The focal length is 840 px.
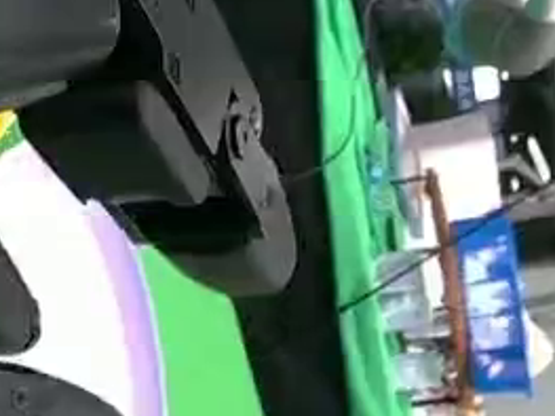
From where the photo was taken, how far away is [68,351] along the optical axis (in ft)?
1.150

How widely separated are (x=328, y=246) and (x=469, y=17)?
847 millimetres

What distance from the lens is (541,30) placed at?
1.553m

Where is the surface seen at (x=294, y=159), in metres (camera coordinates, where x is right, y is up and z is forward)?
(0.016, 0.053, 0.953)

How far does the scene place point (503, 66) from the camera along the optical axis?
1.617 meters

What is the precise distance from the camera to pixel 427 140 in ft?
7.439

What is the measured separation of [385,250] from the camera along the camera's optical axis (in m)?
1.127

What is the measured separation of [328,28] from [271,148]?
14.2cm

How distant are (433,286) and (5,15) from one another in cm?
104.9

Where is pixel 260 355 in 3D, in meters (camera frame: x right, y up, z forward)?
(-0.023, -0.190, 1.067)

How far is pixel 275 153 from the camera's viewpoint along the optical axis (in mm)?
953

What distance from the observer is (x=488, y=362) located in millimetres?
1122

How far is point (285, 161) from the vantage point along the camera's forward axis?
0.955m

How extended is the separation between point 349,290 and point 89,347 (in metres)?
0.666

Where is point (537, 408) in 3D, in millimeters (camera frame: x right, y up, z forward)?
(428, -338, 1448)

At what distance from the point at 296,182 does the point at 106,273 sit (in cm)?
58.5

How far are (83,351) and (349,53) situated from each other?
0.701 m

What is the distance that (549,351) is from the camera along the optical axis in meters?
1.188
